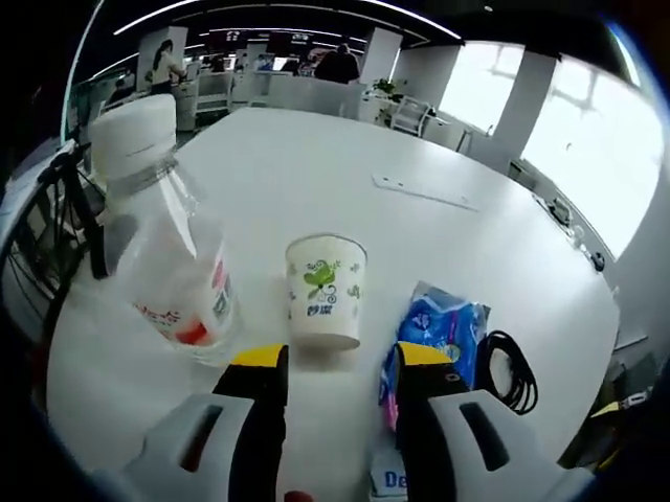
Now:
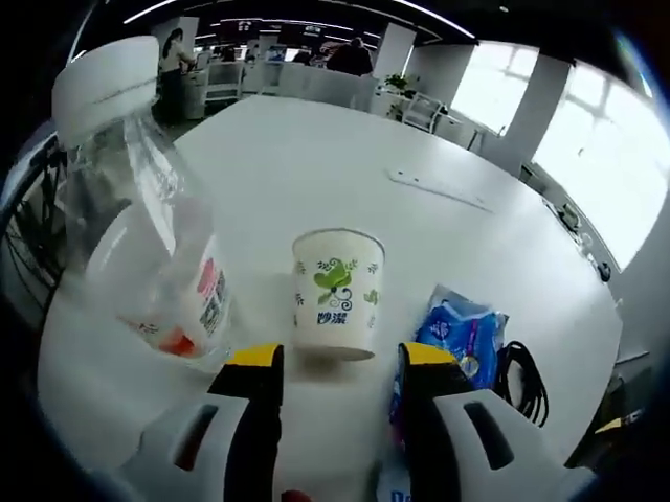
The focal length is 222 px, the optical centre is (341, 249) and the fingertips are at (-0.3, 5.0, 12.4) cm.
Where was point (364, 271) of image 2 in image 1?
[347, 270]
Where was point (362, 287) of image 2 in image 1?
[346, 283]
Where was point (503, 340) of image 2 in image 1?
[485, 330]
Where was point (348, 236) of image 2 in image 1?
[332, 241]
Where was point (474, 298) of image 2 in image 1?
[454, 292]
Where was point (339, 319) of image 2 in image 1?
[326, 311]
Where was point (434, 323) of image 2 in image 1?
[416, 315]
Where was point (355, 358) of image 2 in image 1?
[343, 347]
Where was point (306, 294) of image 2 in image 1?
[297, 291]
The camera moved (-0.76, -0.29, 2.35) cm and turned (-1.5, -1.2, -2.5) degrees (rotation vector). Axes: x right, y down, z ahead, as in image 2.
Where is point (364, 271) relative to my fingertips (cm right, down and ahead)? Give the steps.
Match in image 1: (347, 270)
Lens distortion: small
Without the rotation = (347, 270) rotated by (1.5, 1.2, 2.5) degrees = (351, 265)
Shift in x = 351 − 364 = -13 px
Pixels from centre = 351 − 341 = 10 px
Depth = (focal length × move right − pixels from centre × move ahead) ÷ shift = (222 × (-0.76) − 10 × 2.35) ÷ (-13) = (-168.72 − 23.5) ÷ (-13) = -192.22 ÷ (-13) = 14.8 cm
Right of the camera = (x − centre x) × depth ÷ focal length = (364 − 341) × 14.8 ÷ 222 = 1.5 cm
Down from the camera = (y − centre y) × depth ÷ focal length = (271 − 249) × 14.8 ÷ 222 = 1.5 cm
Offset = (right, down, depth) − fingertips = (1.5, 1.5, 14.8) − (-0.3, 5.0, 12.4) = (1.8, -3.5, 2.4) cm
Between the fingers? no
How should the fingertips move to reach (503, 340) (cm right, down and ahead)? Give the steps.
Match in image 1: (485, 330)
Lens distortion: too large to triangulate
Depth ≈ 16.2 cm
Right of the camera ≈ 16.0 cm
Down from the camera ≈ 9.0 cm
Offset = (right, down, depth) − fingertips = (16.0, 9.0, 16.2) − (-0.3, 5.0, 12.4) = (16.3, 4.0, 3.8) cm
Between the fingers? no
